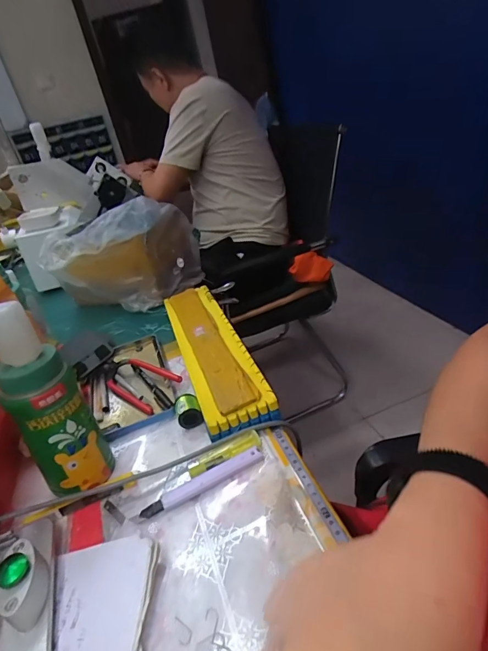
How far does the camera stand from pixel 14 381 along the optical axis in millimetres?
344

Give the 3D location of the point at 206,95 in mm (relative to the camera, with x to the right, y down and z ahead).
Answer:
(-93, -570, 997)

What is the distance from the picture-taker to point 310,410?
1435mm

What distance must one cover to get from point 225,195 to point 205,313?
65.8 centimetres

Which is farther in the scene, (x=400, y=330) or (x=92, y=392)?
(x=400, y=330)

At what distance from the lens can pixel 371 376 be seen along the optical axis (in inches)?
58.11

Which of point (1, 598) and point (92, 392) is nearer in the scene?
point (1, 598)

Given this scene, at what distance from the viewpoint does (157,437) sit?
0.456m

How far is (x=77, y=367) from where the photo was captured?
0.563 metres

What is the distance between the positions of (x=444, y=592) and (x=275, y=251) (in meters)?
1.009

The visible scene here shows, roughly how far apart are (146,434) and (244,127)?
0.918 m

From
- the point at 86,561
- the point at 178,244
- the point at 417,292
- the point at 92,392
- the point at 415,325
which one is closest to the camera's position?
the point at 86,561

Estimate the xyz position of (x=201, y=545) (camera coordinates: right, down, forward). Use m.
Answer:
(-0.035, 0.184, 0.337)

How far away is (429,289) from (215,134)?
2.510 ft

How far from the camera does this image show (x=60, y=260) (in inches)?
27.82

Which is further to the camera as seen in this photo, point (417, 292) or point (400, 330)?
point (400, 330)

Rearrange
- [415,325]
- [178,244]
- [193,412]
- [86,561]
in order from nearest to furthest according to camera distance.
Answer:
[86,561] → [193,412] → [178,244] → [415,325]

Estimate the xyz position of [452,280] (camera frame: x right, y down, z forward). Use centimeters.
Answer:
(59.5, -12.8, 114.9)

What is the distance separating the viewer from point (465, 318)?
4.258 ft

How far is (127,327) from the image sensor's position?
70.8 centimetres

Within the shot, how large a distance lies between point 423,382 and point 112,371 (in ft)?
4.040

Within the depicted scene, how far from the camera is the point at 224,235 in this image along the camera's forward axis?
1185mm

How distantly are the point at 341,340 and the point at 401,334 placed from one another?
26.3cm
